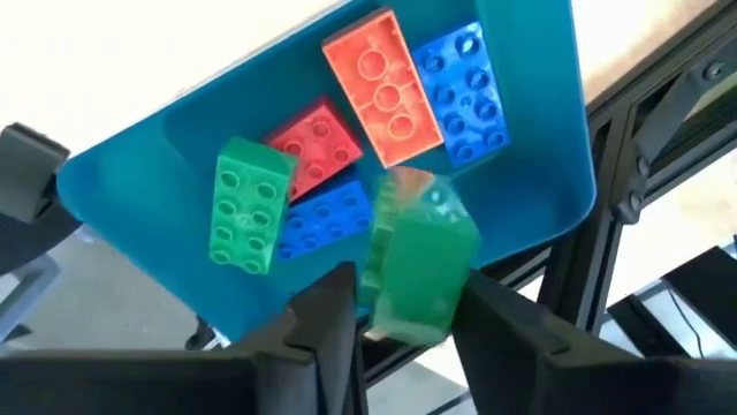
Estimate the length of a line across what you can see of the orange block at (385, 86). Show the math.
Physical size: about 6.0 cm
Edges: (356, 28), (419, 154)
Size in the image = sqrt((419 - 356)^2 + (154 - 28)^2) = 141 px
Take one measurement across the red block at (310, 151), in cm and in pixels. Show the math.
Physical size: about 3.2 cm
Edges: (292, 123), (328, 178)
Size in the image = sqrt((328 - 292)^2 + (178 - 123)^2) = 66 px
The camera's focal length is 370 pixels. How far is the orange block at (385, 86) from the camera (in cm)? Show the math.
Distance = focal length * physical size / size in the image = 370 * 6.0 / 141 = 15.7 cm
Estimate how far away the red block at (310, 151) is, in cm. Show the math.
Distance = focal length * physical size / size in the image = 370 * 3.2 / 66 = 17.9 cm
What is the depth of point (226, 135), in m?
0.19
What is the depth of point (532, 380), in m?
0.06
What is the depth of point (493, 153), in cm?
20.4
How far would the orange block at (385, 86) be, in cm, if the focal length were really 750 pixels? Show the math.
Distance = focal length * physical size / size in the image = 750 * 6.0 / 141 = 31.9 cm
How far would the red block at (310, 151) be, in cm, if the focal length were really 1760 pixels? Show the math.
Distance = focal length * physical size / size in the image = 1760 * 3.2 / 66 = 85.3 cm
